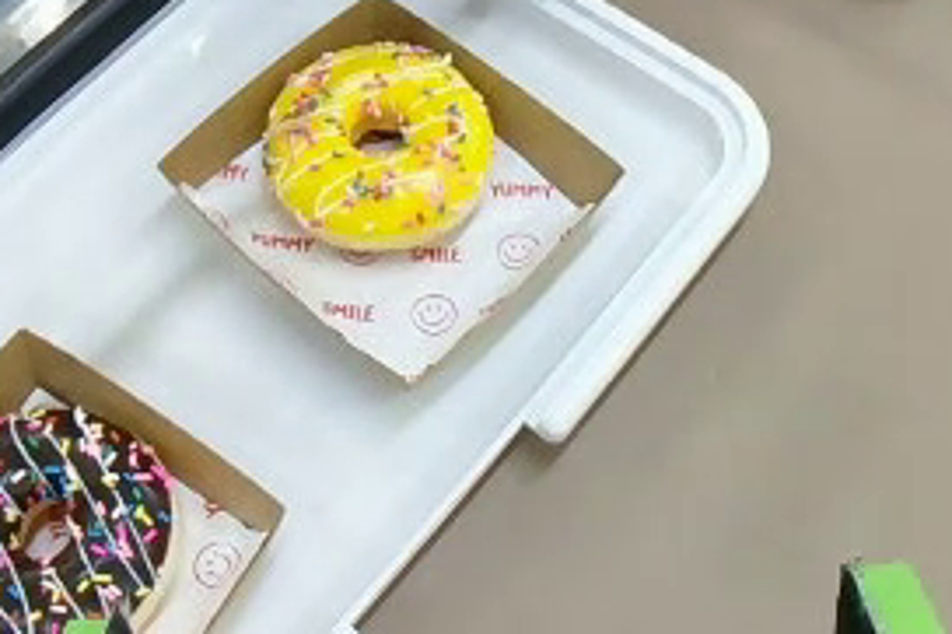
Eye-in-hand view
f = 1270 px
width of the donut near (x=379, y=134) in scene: 9.0 cm.
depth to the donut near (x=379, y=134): 51.7 cm.
